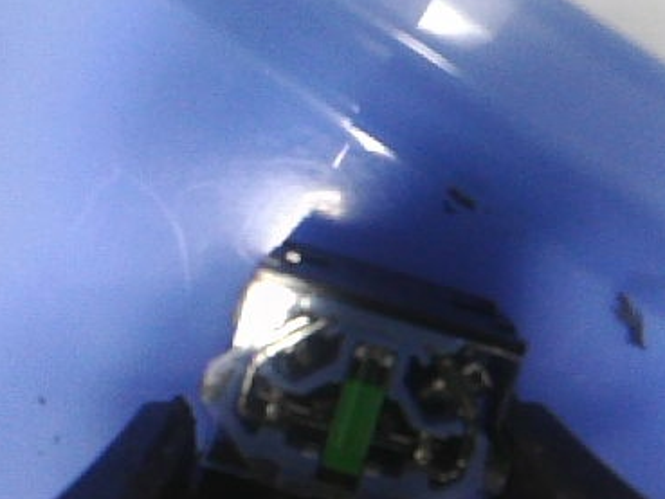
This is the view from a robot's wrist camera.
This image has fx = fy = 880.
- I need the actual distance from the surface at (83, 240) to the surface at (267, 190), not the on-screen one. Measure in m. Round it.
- 0.03 metres
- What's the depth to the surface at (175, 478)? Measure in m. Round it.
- 0.10 metres
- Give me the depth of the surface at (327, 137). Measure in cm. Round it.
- 14 centimetres
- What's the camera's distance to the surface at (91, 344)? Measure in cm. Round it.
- 14 centimetres
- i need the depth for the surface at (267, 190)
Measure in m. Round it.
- 0.14 metres
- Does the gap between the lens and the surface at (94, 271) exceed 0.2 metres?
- nope
